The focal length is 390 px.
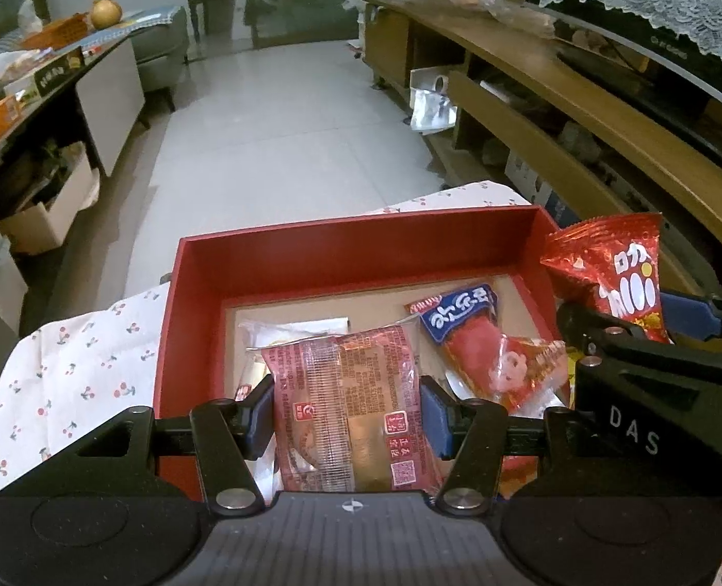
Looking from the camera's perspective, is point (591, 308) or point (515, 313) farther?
point (515, 313)

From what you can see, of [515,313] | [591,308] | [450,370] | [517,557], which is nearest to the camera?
[517,557]

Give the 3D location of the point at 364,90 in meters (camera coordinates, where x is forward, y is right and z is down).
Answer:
(1.391, 0.019, -0.805)

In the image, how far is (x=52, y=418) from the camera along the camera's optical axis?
21.9cm

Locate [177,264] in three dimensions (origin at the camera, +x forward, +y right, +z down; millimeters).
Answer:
(238, -122, -20)

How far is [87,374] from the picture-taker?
0.811ft

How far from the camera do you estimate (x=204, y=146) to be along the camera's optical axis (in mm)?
1085

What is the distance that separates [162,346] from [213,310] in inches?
3.68

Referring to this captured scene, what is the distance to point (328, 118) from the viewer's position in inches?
47.59

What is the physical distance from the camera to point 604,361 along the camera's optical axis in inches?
3.78

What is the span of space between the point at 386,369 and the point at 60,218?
744 millimetres

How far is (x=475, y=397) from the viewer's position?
241 mm

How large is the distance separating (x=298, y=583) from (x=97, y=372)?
11.44 inches

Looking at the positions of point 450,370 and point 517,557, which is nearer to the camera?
point 517,557

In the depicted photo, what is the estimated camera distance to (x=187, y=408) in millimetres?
204

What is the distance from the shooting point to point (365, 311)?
30.3cm

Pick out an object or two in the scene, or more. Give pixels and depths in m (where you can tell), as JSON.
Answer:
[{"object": "red-and-blue snack packet", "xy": [481, 340], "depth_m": 0.237}, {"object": "red tray", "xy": [353, 253], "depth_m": 0.292}, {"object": "Trolli bag", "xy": [615, 279], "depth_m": 0.146}, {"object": "pink-wrapped pastry packet", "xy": [350, 413], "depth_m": 0.133}, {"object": "clear-wrapped bun", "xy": [296, 330]}, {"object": "white cherry-print cloth", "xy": [75, 361], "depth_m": 0.253}]

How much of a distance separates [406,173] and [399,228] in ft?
2.45
